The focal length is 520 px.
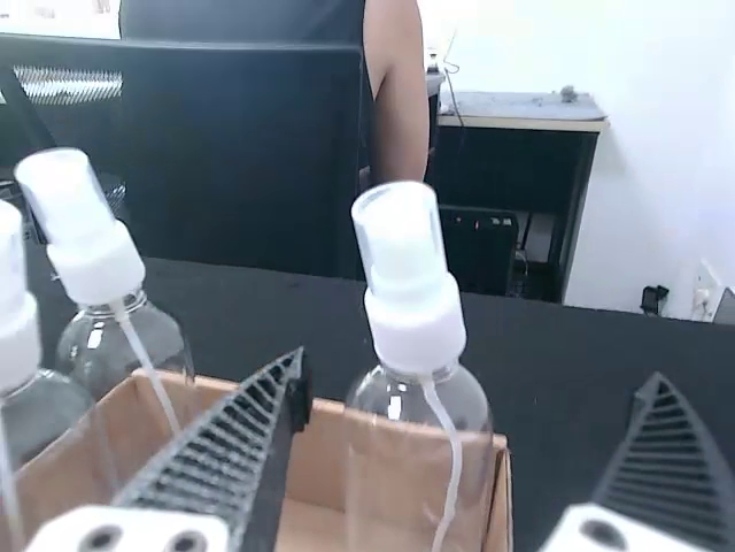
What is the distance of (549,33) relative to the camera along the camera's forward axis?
1.427 meters

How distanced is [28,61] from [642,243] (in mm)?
1350

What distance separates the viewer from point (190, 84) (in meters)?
0.559

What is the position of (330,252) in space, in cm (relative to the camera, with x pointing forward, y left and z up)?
(63.5, 3.6, 2.5)

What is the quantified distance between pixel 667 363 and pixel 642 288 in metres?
1.244

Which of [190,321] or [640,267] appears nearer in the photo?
[190,321]

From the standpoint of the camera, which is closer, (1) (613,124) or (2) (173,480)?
(2) (173,480)

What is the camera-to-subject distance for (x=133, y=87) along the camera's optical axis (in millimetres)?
571

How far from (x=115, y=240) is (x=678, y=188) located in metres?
1.408

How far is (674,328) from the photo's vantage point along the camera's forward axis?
0.324m

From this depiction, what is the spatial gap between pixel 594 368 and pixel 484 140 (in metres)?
1.223

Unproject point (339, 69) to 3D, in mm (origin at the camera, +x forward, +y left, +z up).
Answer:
(536, 21, 208)

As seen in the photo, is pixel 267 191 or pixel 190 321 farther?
pixel 267 191

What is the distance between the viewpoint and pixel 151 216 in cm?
65.3

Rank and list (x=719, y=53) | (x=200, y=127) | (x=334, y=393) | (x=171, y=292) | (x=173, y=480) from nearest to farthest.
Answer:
(x=173, y=480)
(x=334, y=393)
(x=171, y=292)
(x=200, y=127)
(x=719, y=53)

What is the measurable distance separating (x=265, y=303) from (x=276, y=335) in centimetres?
4.0

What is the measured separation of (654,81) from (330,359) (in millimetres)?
1263

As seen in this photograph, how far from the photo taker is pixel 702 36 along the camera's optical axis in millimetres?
1147

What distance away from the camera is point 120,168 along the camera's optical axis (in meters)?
0.627

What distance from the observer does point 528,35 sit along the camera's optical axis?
144.9 cm

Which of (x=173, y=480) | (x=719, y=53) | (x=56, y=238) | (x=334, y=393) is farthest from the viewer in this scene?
(x=719, y=53)

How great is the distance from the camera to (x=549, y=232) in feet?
4.891

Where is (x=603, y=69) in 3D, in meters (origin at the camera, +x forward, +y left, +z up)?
(1.289, -0.599, 0.499)
